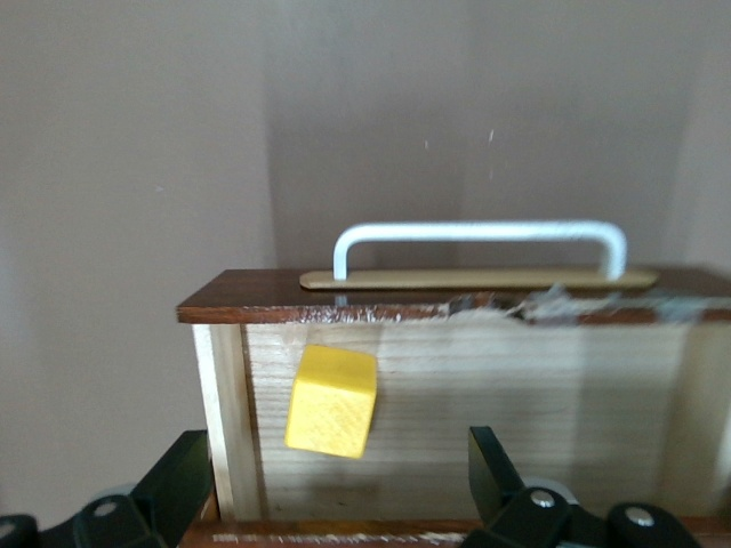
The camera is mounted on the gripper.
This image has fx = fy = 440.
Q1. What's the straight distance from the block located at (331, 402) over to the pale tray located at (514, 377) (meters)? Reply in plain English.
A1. The vector from the block located at (331, 402) to the pale tray located at (514, 377) has a length of 0.131 meters.

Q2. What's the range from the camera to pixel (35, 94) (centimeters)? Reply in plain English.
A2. Along the camera's viewing axis, pixel (35, 94) is 36.1 centimeters out.

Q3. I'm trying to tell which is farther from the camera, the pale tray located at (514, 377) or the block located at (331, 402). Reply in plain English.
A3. Between the pale tray located at (514, 377) and the block located at (331, 402), the object deeper in the scene is the pale tray.

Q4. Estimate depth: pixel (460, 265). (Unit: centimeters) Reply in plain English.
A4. Measured from the camera, pixel (460, 265) is 40.2 centimeters away.

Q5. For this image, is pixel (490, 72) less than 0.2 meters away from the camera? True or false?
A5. false

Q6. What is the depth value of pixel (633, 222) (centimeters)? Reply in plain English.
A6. In this image, the depth of pixel (633, 222) is roughly 38.6 centimeters.

